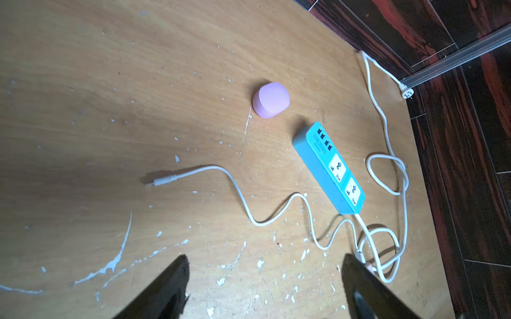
Query: tcp to the blue power strip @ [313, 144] along the approach axis, how far
Measure in inches. Reply in plain English.
Result: It's 7.6 inches.
Query: my fingertips and the pink charger block: how far apart (inches)? Reply in plain English.
Result: The fingertips are 7.9 inches from the pink charger block.
Query: What's the left-right separation from the fingertips to the blue power strip (inches)? Reply in plain English.
Result: About 3.1 inches to the right, I think.
